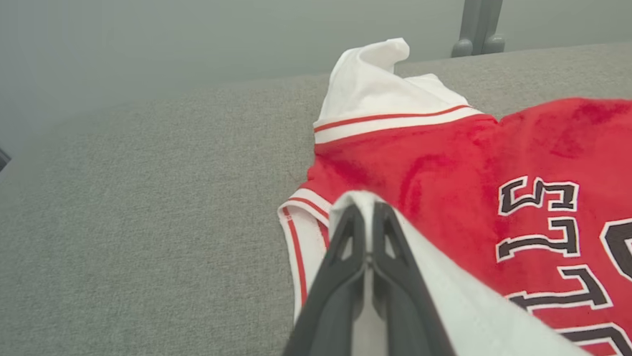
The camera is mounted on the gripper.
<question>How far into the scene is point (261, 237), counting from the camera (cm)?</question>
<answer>24.0 centimeters</answer>
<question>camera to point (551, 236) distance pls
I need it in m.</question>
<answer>0.192 meters</answer>
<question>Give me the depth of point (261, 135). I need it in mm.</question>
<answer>317 millimeters</answer>
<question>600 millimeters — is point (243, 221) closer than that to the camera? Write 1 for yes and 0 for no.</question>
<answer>1</answer>
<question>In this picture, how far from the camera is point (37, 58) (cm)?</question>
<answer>64.7 centimeters</answer>
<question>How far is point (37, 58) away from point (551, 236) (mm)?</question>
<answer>803 millimeters</answer>
